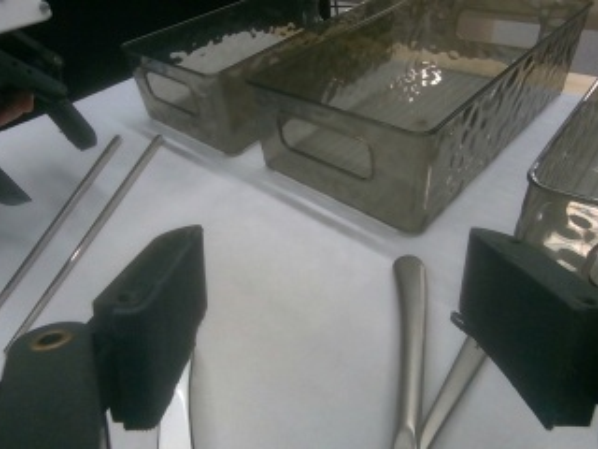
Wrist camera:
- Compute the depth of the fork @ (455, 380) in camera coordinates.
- 7.6 inches.
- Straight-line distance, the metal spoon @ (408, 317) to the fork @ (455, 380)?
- 1.5 inches.
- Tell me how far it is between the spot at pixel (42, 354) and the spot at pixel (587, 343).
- 3.4 inches.
